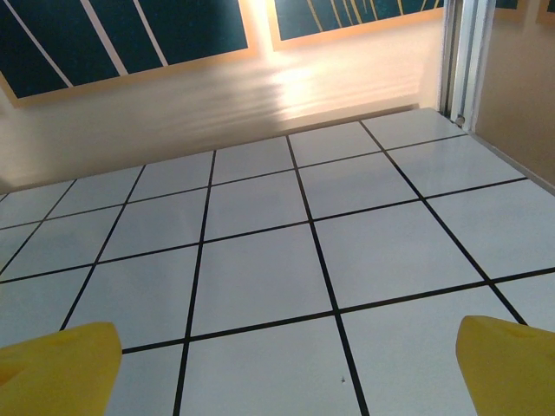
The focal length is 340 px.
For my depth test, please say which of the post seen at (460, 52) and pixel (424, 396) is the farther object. post seen at (460, 52)
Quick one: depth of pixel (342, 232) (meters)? 0.285
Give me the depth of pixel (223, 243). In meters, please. 0.301
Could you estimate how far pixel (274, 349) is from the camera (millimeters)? 208
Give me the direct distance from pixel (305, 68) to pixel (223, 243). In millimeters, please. 279
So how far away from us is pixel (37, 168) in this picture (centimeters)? 49.0
